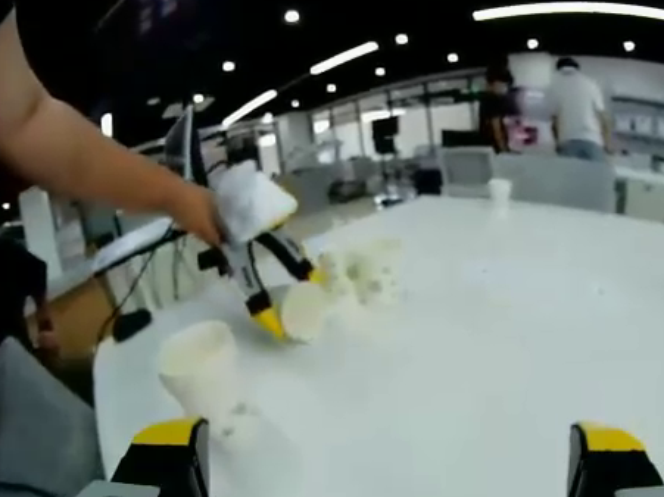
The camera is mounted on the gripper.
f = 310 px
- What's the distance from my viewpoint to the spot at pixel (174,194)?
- approximately 13.2 inches
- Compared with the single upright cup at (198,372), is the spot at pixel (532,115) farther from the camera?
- yes
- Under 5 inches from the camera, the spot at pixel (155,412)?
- no
